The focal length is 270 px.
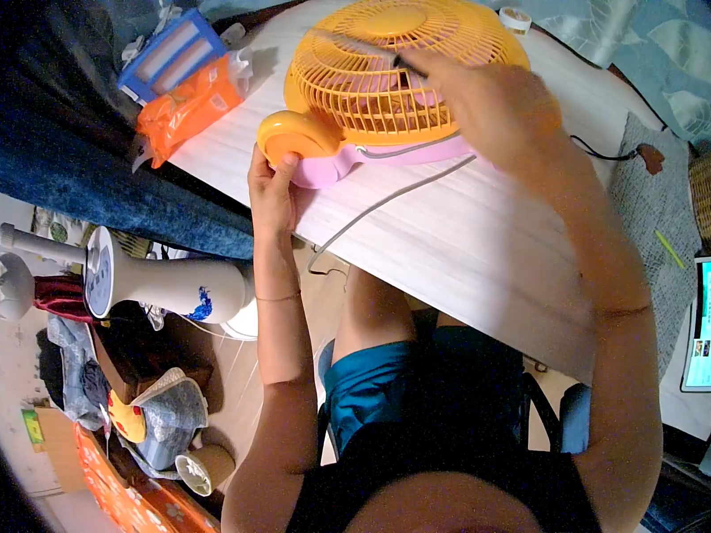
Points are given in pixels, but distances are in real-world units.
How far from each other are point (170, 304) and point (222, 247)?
19.30 inches

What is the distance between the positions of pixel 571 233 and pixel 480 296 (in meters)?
0.142

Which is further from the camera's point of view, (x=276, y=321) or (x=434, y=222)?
(x=276, y=321)

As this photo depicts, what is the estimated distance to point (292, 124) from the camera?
23.0 cm

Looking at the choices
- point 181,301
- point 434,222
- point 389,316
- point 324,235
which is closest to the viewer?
point 434,222

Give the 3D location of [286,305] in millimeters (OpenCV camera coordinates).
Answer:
(-88, 50, 337)

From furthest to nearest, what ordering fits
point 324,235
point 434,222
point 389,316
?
point 389,316, point 324,235, point 434,222

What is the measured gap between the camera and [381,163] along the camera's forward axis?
0.325 metres

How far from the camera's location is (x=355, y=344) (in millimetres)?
545

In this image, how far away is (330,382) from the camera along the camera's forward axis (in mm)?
564

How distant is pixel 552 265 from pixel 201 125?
0.606 m

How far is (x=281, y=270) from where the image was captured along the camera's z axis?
1.060 ft

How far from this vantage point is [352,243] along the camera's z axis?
32.1 centimetres

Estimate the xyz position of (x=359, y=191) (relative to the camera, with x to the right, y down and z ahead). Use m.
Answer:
(0.005, -0.093, 0.329)

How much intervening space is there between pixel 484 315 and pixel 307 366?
246mm

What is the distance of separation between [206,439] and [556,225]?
1.793m

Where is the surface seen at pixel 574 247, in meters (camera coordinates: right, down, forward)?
(0.257, -0.022, 0.245)

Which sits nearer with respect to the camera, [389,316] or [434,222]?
[434,222]

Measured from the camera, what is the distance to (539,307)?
25.7 centimetres

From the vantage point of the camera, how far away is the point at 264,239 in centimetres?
30.3

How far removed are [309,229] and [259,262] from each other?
0.074 m

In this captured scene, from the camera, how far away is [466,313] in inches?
11.04

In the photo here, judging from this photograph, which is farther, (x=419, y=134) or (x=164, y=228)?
(x=164, y=228)
